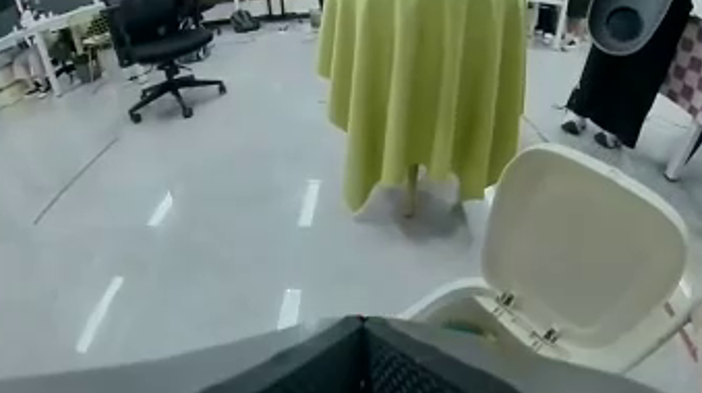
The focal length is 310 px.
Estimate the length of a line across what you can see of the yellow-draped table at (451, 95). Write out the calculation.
Actual size ~ 58.4 cm
Edges: (326, 95), (524, 95)
Size in pixels = 524 - 326 = 198 px
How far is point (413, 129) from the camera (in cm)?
82.8
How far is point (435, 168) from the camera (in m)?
0.854
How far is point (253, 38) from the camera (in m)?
3.602
